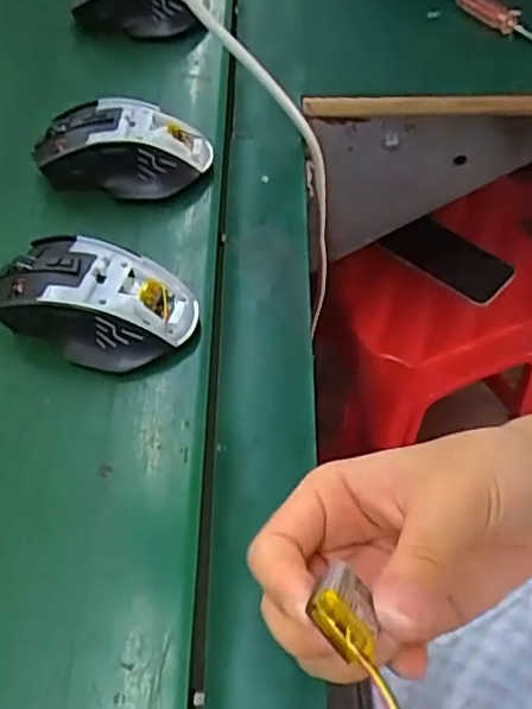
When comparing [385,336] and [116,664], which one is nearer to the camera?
[116,664]

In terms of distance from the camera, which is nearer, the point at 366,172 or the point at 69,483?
the point at 69,483

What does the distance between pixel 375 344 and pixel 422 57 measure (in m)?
0.340

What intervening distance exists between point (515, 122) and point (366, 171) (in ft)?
0.387

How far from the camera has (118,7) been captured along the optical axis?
22.16 inches

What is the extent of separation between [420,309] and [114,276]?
0.527 meters

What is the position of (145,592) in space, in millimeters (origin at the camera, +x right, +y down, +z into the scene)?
(-55, 108, 300)

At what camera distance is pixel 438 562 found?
0.189 metres

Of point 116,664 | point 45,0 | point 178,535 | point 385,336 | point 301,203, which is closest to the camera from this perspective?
point 116,664

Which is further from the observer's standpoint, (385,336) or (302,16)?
(385,336)

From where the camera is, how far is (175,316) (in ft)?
1.260

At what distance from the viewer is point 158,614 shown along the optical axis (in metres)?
0.293

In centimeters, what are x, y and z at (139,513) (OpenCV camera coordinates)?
(-6.2, 7.7, 32.3)

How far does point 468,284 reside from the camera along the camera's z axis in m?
0.818

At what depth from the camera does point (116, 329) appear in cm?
36.4

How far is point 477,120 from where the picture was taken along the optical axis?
1.751ft

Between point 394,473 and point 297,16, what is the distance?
0.513 m

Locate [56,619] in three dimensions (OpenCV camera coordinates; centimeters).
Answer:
(-9.4, 11.8, 29.2)

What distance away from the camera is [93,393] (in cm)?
35.9

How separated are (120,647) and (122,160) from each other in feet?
0.974

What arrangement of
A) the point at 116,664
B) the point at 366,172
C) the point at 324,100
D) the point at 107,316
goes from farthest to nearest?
the point at 366,172
the point at 324,100
the point at 107,316
the point at 116,664

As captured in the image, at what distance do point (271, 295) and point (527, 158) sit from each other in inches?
11.83

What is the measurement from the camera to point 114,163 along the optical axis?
443mm
